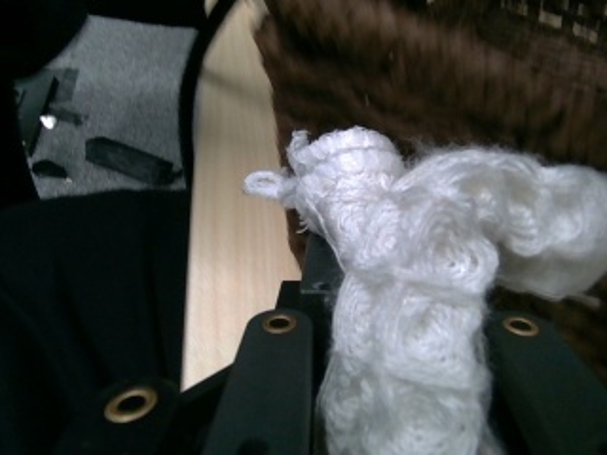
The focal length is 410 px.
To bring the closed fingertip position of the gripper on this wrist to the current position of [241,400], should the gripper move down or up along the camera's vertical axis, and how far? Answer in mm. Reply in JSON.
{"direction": "down", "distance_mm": 17}

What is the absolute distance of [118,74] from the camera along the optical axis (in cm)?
121.9

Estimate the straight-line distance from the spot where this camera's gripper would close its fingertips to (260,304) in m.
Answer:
0.073

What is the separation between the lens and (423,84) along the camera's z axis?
0.245 ft

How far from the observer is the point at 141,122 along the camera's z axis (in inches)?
43.81

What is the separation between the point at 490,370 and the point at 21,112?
1310mm

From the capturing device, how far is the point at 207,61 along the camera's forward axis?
0.850 ft

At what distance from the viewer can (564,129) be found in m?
0.063

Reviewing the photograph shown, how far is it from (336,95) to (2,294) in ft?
0.768

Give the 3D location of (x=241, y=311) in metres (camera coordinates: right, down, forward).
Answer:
(-0.024, 0.034, 0.168)

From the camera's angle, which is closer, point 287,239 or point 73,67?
point 287,239

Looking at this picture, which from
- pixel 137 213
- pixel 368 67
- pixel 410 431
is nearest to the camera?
pixel 410 431

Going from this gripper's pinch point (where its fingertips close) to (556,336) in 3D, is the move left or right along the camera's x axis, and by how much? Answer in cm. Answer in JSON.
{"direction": "right", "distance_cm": 2.5}

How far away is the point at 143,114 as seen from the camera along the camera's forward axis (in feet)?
3.701

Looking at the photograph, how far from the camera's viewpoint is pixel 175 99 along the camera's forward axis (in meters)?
1.162

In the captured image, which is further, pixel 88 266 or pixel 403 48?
pixel 88 266

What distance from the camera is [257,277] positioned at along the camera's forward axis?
17.7 centimetres

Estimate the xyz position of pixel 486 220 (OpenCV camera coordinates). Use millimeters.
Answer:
(30, -1, 65)

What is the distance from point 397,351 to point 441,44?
0.051 m

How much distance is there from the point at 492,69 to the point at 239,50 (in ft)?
0.761

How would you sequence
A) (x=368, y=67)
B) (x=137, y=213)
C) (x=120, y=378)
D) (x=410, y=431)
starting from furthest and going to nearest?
(x=137, y=213) → (x=120, y=378) → (x=368, y=67) → (x=410, y=431)

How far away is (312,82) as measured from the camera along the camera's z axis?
9.3 cm

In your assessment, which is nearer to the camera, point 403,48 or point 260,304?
point 403,48

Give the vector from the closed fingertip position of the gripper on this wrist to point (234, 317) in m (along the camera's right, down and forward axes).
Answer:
(-0.045, 0.029, 0.055)

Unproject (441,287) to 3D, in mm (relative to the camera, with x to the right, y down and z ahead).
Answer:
(22, 9, 64)

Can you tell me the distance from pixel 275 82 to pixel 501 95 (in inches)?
2.10
